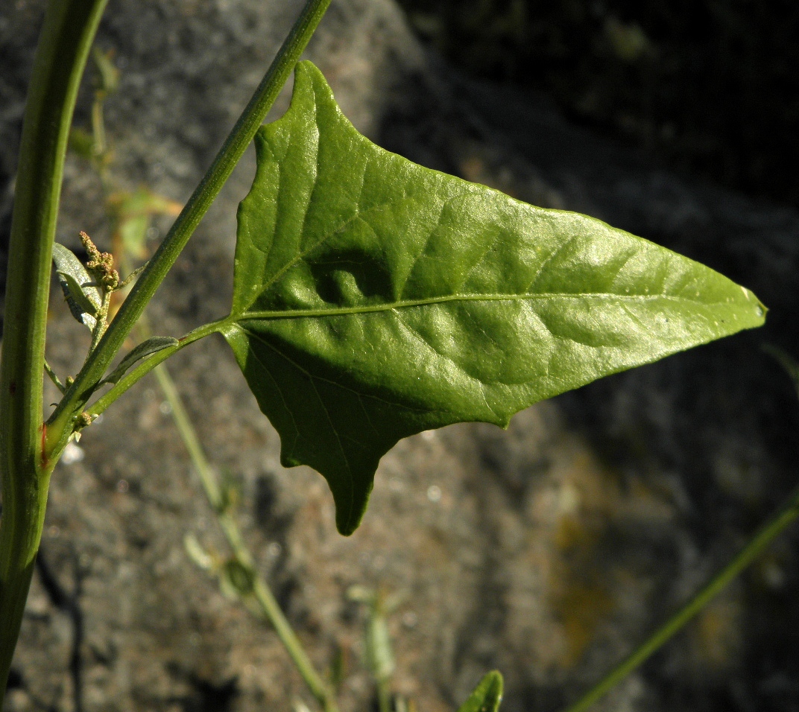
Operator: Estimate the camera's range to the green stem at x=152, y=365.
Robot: 5.3 inches
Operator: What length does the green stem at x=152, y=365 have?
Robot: 0.7 inches
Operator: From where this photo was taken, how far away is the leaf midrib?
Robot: 5.7 inches
